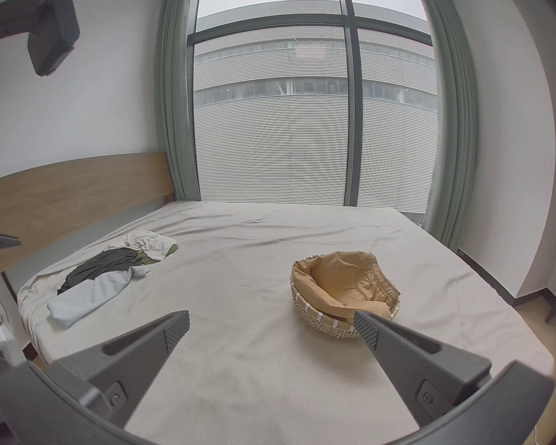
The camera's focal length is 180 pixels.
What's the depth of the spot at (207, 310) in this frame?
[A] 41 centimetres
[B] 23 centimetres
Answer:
A
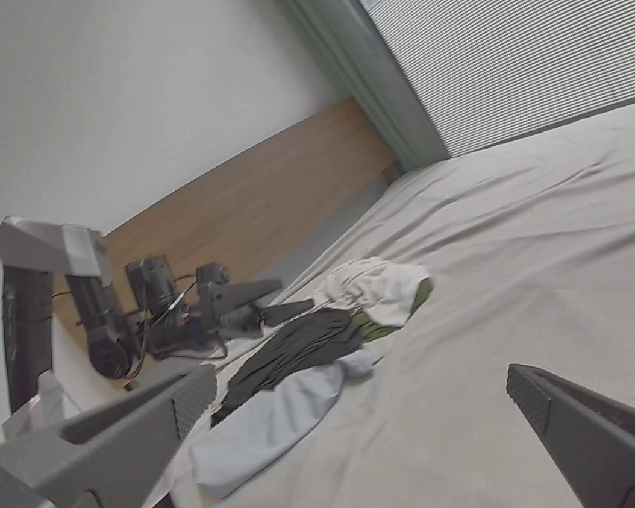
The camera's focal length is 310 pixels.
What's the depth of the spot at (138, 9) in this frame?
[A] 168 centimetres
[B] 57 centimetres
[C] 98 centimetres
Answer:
C
